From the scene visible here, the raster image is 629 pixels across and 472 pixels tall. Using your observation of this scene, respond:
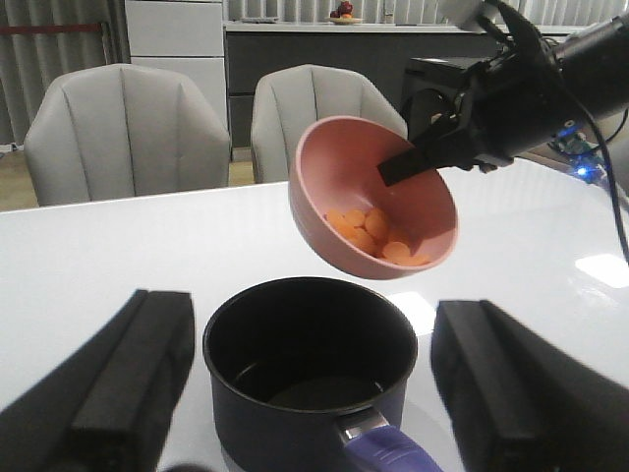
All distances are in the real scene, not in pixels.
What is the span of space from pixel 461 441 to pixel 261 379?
1.237 ft

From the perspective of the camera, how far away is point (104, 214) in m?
0.779

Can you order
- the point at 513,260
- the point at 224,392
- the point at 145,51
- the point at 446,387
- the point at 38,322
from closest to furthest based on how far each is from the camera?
1. the point at 446,387
2. the point at 224,392
3. the point at 38,322
4. the point at 513,260
5. the point at 145,51

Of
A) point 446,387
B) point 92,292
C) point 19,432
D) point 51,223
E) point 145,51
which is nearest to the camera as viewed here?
point 19,432

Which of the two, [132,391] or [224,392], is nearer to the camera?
[132,391]

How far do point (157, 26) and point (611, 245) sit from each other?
2438 millimetres

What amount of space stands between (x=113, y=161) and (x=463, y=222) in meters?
0.862

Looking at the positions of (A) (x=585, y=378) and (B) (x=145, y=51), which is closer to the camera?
(A) (x=585, y=378)

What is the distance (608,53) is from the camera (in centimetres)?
29.3

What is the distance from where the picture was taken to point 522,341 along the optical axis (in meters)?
0.090

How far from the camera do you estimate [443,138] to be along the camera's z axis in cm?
34.3

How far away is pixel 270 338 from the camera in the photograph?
46.5cm

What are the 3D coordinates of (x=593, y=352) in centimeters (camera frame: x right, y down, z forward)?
(28.9, 14.4, 50.6)

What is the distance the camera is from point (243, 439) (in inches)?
13.58

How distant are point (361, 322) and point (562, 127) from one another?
9.15 inches

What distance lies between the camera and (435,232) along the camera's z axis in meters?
0.358

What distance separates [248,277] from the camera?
617 mm

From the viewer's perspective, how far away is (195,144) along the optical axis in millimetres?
1222

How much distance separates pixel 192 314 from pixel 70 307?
51.2 cm

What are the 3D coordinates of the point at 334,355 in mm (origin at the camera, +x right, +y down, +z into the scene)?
(19, 136, 466)

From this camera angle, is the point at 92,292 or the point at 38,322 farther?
the point at 92,292

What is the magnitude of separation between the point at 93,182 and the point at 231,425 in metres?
0.991

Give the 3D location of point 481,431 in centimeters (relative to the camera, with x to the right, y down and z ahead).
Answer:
(2.9, 3.8, 8.5)
